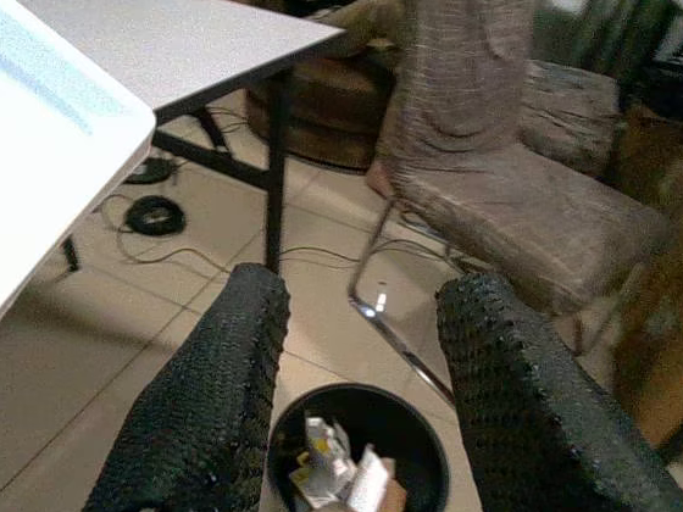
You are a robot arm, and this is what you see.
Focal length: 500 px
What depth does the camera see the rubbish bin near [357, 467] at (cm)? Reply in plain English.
The rubbish bin near [357, 467] sits 74.7 cm from the camera.
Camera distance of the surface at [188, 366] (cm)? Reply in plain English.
Seen from the camera, the surface at [188, 366] lies at a depth of 6.7 cm.
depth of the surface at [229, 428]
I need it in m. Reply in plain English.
The depth of the surface at [229, 428] is 0.061 m.
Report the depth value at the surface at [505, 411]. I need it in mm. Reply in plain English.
The range from the camera to the surface at [505, 411] is 73 mm.
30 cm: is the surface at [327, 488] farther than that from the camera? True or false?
true
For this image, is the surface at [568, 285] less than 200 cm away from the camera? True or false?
true
